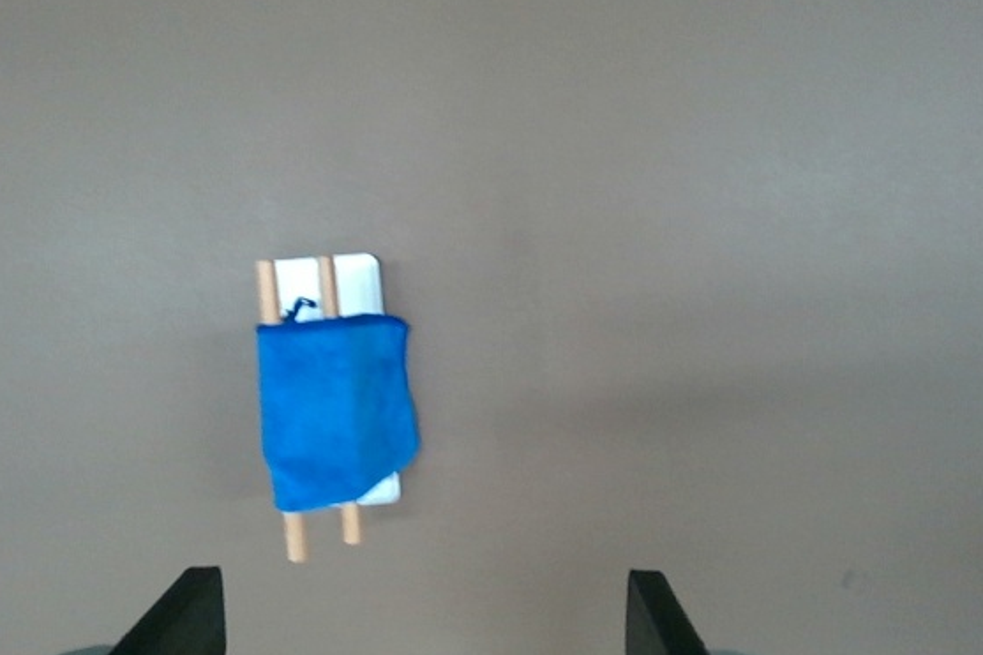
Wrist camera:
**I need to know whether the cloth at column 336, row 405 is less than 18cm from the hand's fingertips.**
no

